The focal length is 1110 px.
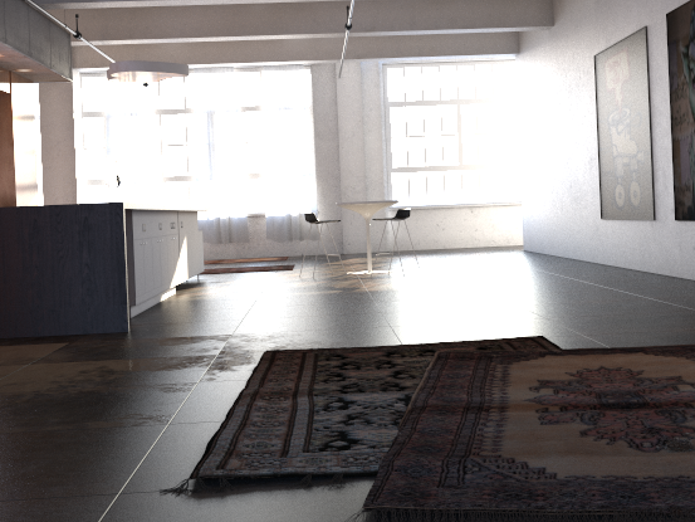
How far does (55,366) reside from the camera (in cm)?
650

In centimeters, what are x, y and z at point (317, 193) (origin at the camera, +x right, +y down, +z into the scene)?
(-59, -135, 2203)

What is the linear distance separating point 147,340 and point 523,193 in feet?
42.1

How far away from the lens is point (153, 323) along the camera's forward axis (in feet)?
29.2

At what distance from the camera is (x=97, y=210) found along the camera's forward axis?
8298mm

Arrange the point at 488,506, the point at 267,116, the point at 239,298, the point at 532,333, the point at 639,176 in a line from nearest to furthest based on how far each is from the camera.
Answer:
the point at 488,506 → the point at 532,333 → the point at 239,298 → the point at 639,176 → the point at 267,116

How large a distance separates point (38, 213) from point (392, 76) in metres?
14.7

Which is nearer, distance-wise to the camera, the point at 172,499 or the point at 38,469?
the point at 172,499

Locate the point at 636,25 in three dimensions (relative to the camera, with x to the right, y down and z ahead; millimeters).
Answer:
(3235, -2630, 12231)

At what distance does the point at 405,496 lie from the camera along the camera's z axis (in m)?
3.04

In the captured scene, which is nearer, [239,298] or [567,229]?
[239,298]

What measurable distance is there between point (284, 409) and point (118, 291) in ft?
13.2

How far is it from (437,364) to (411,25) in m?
11.5

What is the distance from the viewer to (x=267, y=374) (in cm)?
564

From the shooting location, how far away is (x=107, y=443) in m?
4.17

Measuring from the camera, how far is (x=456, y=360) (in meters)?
5.73

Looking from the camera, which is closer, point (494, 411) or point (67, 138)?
point (494, 411)

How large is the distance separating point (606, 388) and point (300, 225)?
17.5 metres

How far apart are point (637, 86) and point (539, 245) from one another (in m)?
6.31

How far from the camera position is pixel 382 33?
54.1 ft

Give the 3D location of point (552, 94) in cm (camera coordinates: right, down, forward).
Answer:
(313, -253, 1679)

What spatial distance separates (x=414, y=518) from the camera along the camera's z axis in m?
2.90

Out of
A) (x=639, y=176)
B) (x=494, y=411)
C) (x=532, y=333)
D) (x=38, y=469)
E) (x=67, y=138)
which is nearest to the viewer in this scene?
(x=38, y=469)
